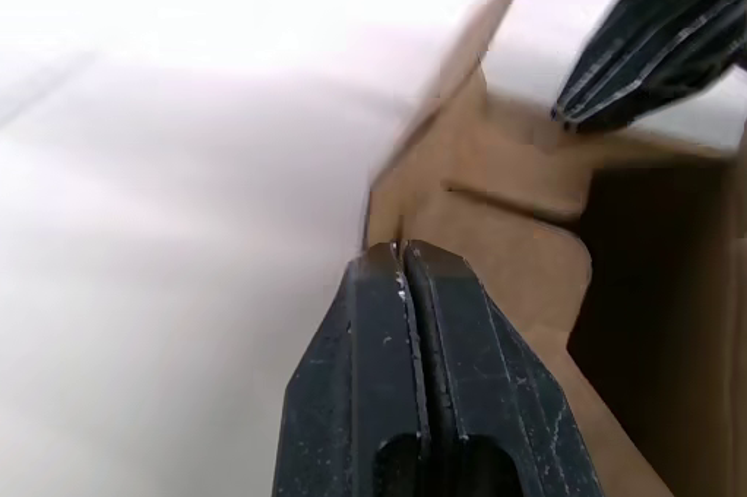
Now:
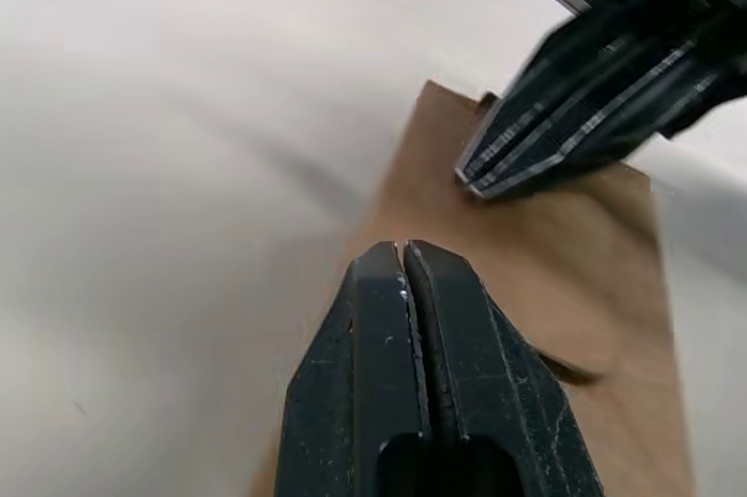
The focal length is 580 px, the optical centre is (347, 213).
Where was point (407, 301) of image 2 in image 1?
on the gripper
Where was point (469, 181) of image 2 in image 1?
moved
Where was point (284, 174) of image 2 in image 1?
hidden
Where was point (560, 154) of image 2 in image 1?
moved
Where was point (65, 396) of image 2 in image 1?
[222, 423]
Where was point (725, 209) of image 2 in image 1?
out of view
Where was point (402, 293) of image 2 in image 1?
on the gripper
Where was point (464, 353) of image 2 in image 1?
on the gripper
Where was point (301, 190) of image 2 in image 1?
hidden
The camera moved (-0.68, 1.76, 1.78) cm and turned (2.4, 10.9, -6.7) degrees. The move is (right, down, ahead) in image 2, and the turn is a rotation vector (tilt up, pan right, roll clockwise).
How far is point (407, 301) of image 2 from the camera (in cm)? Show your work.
Same point in image 1: it moves with the camera, so can't triangulate
Depth by eye ≈ 7.4 cm
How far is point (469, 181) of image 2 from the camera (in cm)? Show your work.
Same point in image 1: it moved, so can't triangulate
Depth by eye ≈ 12.4 cm
